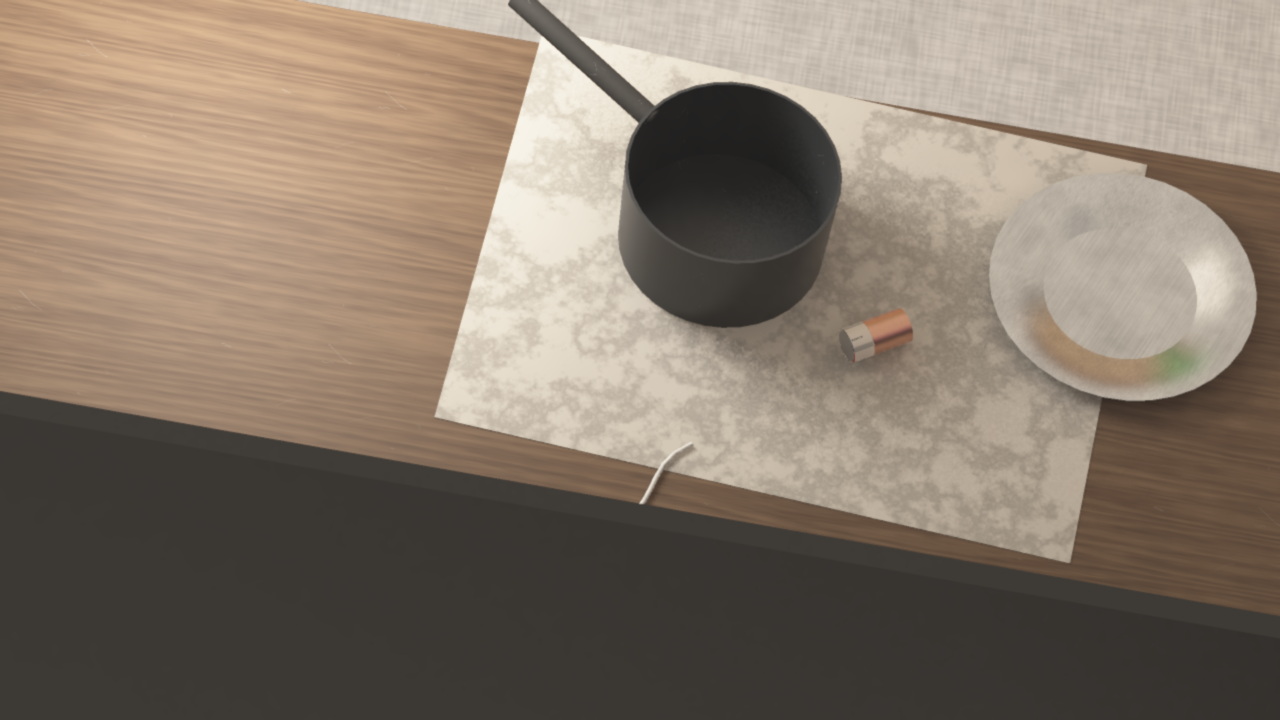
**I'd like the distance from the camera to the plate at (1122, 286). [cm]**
452cm

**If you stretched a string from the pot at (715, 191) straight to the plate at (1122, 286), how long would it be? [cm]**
39cm

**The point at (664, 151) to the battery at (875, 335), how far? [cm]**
27cm

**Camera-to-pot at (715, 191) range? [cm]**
454cm

